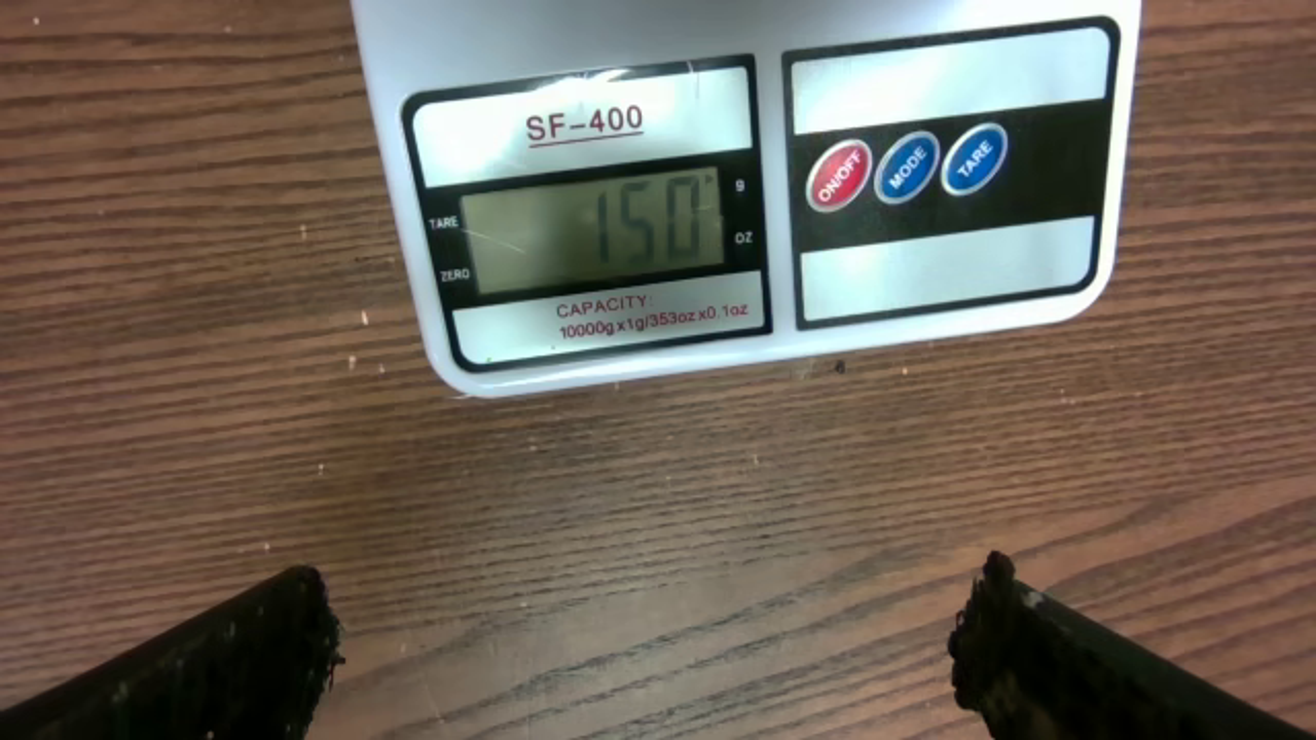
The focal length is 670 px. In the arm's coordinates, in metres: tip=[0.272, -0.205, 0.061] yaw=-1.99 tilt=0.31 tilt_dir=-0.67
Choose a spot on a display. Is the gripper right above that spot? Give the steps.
Display: pixel (624, 227)
Spot straight below the gripper: (635, 465)
Error right in the image ≈ -0.003 m
Error up in the image ≈ 0.057 m
Image right, in the arm's axes = (cos(yaw), sin(yaw)) = (cos(-1.99), sin(-1.99)) = (-0.407, -0.913)
Image up, in the arm's axes = (-sin(yaw), cos(yaw)) = (0.913, -0.407)
Move = error right * image right + error up * image up = -0.003 * (-0.407, -0.913) + 0.057 * (0.913, -0.407) = (0.053, -0.020) m
Goal = tip + move = (0.272, -0.205) + (0.053, -0.020) = (0.325, -0.225) m
Length of the move = sqrt(0.053^2 + (-0.020)^2) = 0.057 m
Lined up (within 0.02 m)? 0.057 >= 0.02, so no
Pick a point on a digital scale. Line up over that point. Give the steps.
Digital scale: pixel (714, 183)
Spot straight below the gripper: (635, 465)
Error right in the image ≈ 0.015 m
Error up in the image ≈ 0.065 m
Image right, in the arm's axes = (cos(yaw), sin(yaw)) = (cos(-1.99), sin(-1.99)) = (-0.407, -0.913)
Image up, in the arm's axes = (-sin(yaw), cos(yaw)) = (0.913, -0.407)
Move = error right * image right + error up * image up = 0.015 * (-0.407, -0.913) + 0.065 * (0.913, -0.407) = (0.053, -0.040) m
Goal = tip + move = (0.272, -0.205) + (0.053, -0.040) = (0.325, -0.245) m
Length of the move = sqrt(0.053^2 + (-0.040)^2) = 0.066 m
Lined up to begin with (within 0.02 m)? 0.066 >= 0.02, so no
